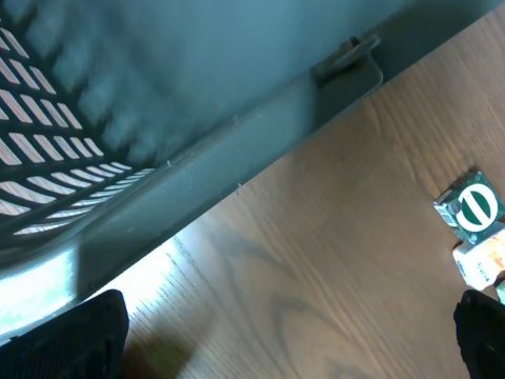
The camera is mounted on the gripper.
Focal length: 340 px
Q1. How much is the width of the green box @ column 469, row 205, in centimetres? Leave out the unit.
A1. 6.5

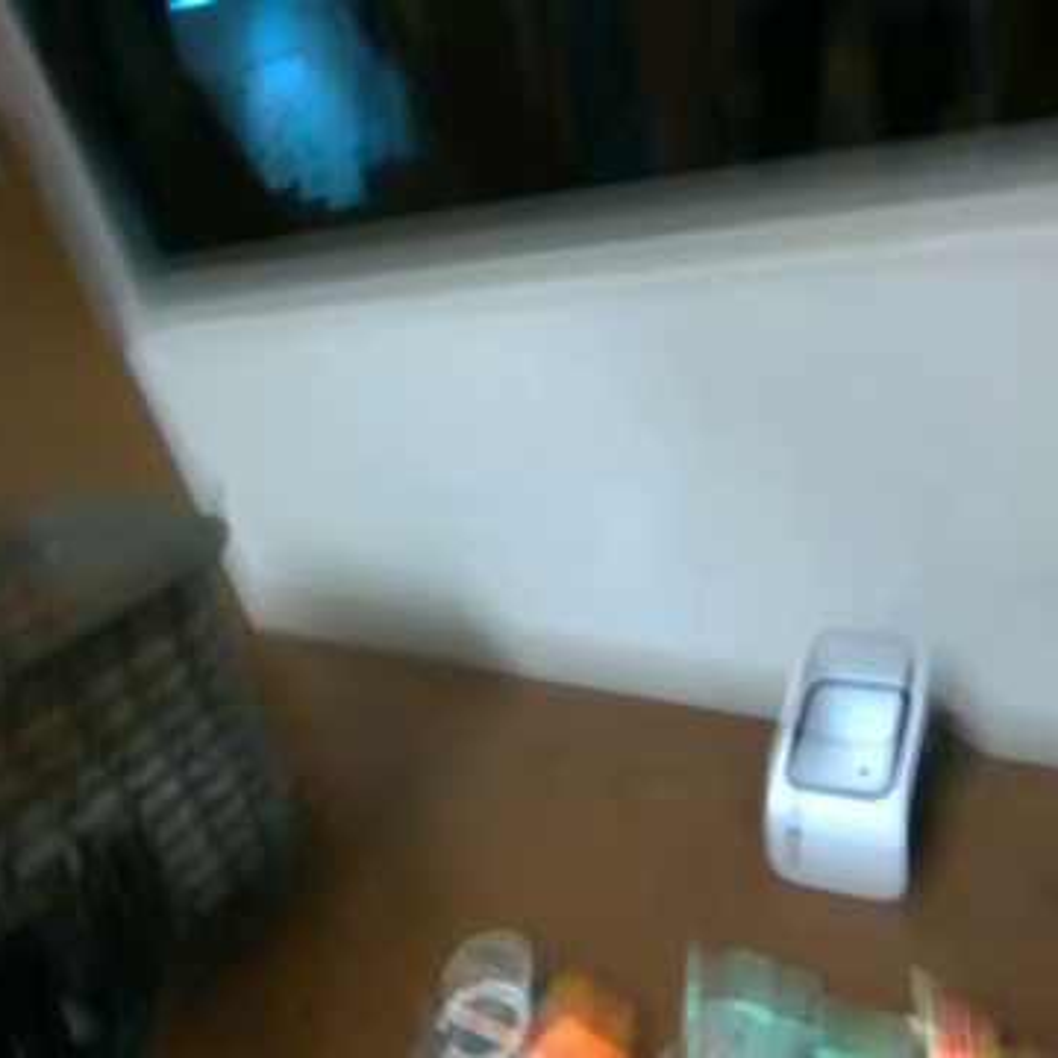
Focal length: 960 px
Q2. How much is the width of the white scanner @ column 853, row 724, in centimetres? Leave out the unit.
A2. 8.7

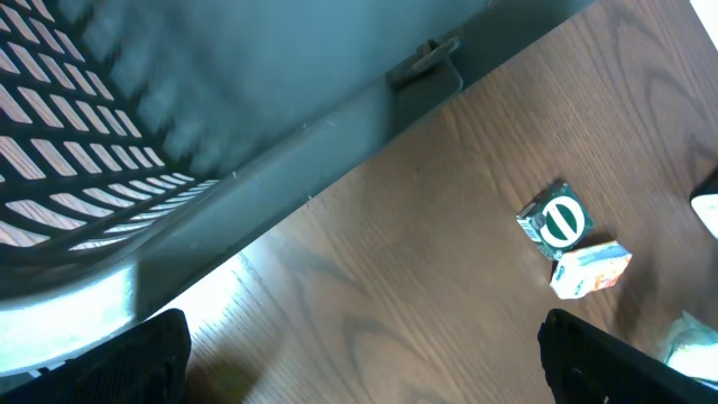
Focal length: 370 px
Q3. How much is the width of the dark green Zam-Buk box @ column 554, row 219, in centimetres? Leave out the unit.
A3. 6.6

